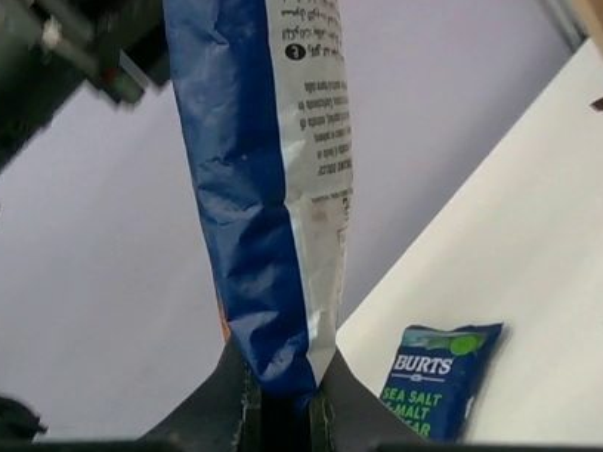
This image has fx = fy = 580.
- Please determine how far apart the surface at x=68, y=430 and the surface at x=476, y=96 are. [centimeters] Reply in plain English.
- 77.5 cm or so.
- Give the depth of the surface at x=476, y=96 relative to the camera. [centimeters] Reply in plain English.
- 89.5 cm, roughly.
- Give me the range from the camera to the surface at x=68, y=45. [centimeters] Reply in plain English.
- Close to 28.3 cm.
